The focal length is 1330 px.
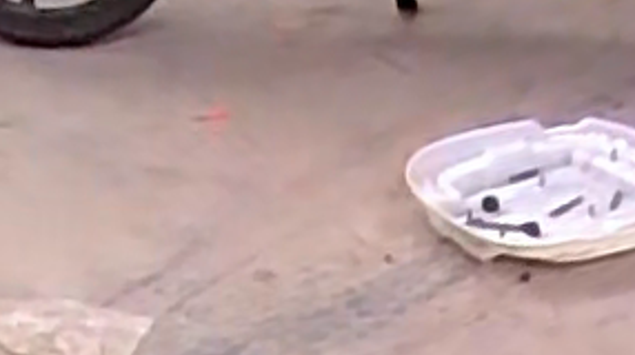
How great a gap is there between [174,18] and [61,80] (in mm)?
287

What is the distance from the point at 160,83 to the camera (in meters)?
1.762

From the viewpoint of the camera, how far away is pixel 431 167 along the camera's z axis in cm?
151.0

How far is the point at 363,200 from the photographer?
1.550 metres

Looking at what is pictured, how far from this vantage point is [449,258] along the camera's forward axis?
1405 mm

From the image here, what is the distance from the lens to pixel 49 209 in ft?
4.695

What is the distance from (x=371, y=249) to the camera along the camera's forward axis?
143.5 cm

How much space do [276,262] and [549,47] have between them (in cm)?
75.3

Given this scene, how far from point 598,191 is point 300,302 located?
1.419 feet

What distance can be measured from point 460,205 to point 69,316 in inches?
18.63

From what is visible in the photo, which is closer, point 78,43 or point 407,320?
point 407,320

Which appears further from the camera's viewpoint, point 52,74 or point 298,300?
point 52,74

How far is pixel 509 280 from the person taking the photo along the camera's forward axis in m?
1.372

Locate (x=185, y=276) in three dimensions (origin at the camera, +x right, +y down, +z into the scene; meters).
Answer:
(-0.132, 0.099, 1.350)

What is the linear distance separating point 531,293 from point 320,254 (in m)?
0.223

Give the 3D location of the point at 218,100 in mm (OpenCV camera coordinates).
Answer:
(-128, -100, 1739)

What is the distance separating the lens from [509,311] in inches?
52.15

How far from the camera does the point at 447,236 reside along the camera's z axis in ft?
4.739

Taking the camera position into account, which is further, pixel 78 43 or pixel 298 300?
pixel 78 43

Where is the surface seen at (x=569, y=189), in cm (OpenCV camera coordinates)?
(29.7, 1.5, 155.0)

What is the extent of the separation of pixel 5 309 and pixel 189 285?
179mm
